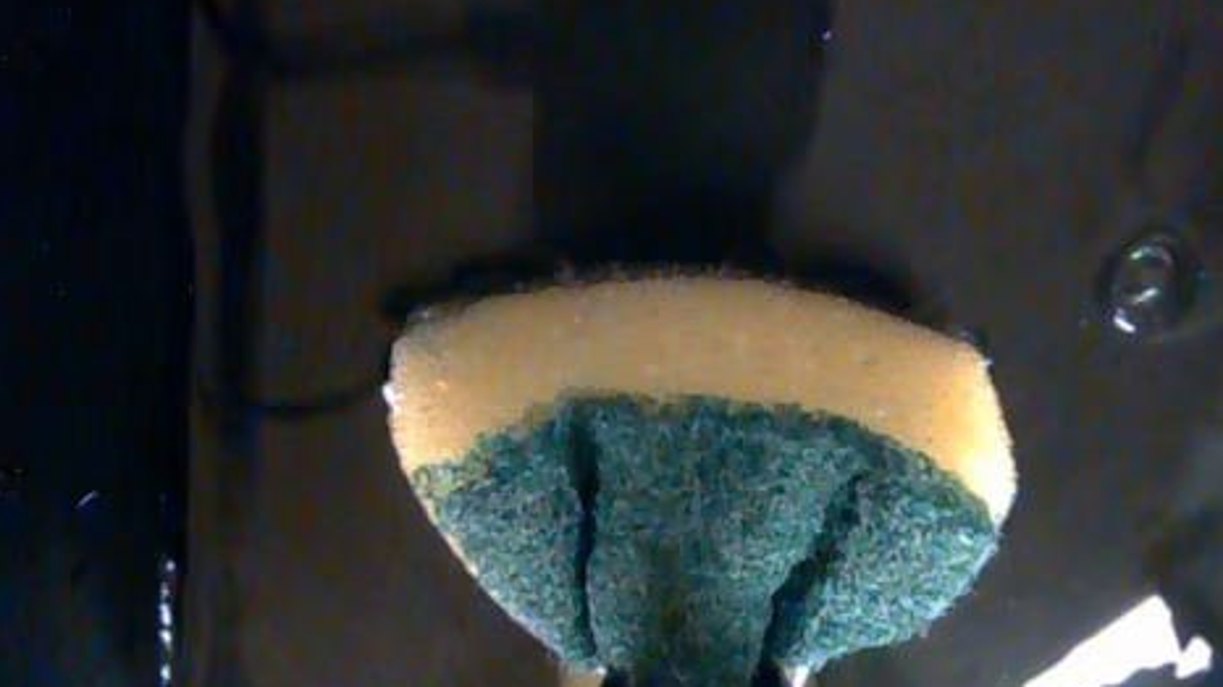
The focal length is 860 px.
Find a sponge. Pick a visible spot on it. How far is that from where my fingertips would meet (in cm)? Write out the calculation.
Where the fingertips would meet: at (695, 678), depth ≈ 9.5 cm
Sponge: at (702, 470), depth ≈ 8.9 cm
Ahead = object depth − fingertip depth = 8.9 − 9.5 = -0.6 cm
Right of the fingertips ≈ 0.1 cm
Down from the fingertips ≈ -2.4 cm
Total distance = √(ahead² + right² + down²) = √((-0.6)² + 0.1² + (-2.4)²) = 2.5 cm
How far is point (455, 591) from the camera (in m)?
0.102
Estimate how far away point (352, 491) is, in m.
0.093
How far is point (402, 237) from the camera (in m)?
0.084
